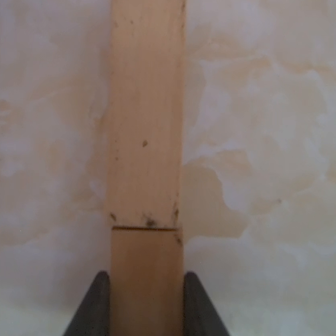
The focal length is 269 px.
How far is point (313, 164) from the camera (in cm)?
9.7
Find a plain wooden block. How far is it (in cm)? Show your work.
Location: (147, 290)
Edges: (110, 300), (182, 301)
Size in the image = sqrt((182 - 110)**2 + (301 - 300)**2) = 72 px
True size ~ 2.2 cm
Depth = focal length * true size / size in the image = 269 * 2.2 / 72 = 8.2 cm
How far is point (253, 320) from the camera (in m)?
0.098
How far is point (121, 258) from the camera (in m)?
0.080
